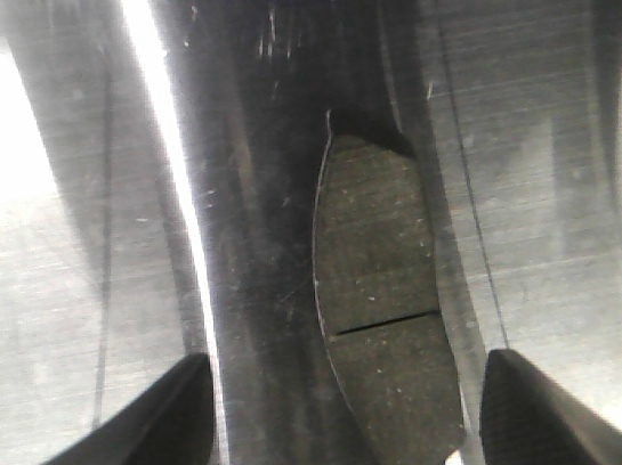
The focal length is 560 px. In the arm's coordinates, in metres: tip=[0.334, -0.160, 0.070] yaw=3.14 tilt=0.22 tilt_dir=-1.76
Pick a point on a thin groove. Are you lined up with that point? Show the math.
Thin groove: pixel (442, 40)
Spot straight below the gripper: (342, 322)
Error right in the picture ≈ 0.029 m
Error up in the picture ≈ 0.083 m
Picture right, in the arm's axes = (cos(yaw), sin(yaw)) = (cos(3.14), sin(3.14)) = (-1.000, 0.002)
Picture up, in the arm's axes = (-sin(yaw), cos(yaw)) = (-0.002, -1.000)
Move = error right * picture right + error up * picture up = 0.029 * (-1.000, 0.002) + 0.083 * (-0.002, -1.000) = (-0.029, -0.083) m
Goal = tip + move = (0.334, -0.160) + (-0.029, -0.083) = (0.305, -0.243) m
Length of the move = sqrt((-0.029)^2 + (-0.083)^2) = 0.088 m
Lined up (within 0.02 m)? 0.088 >= 0.02, so no
